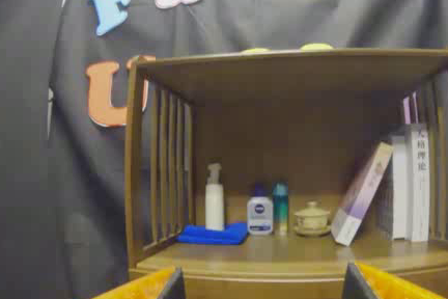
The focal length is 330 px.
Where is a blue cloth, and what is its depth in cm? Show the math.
Location: (229, 237)
Edge pixels: (180, 233), (246, 233)
Apparent size = 246 - 180 = 66 px
True size ≈ 14.4 cm
Depth = focal length × true size / apparent size = 330 × 14.4 / 66 = 72.0 cm
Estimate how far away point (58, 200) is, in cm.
114.5
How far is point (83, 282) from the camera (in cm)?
111.7
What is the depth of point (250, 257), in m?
0.570
